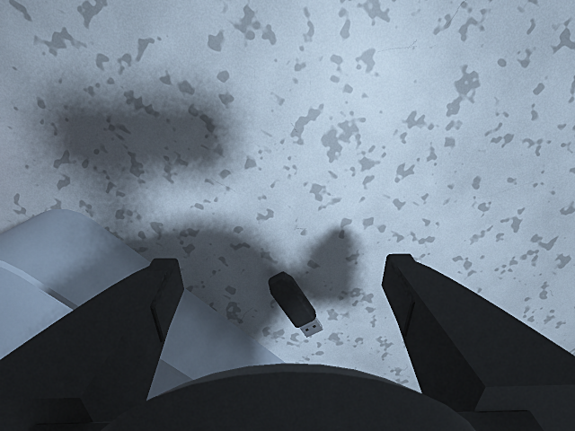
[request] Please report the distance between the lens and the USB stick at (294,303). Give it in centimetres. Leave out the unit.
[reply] 18.3
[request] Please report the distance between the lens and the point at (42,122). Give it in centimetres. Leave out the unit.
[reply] 15.0
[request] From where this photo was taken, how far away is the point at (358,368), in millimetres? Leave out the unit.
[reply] 219
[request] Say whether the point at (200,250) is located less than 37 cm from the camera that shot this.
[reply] Yes
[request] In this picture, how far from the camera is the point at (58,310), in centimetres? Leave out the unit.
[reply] 18.8
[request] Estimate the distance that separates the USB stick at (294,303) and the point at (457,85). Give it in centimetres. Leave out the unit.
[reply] 14.4
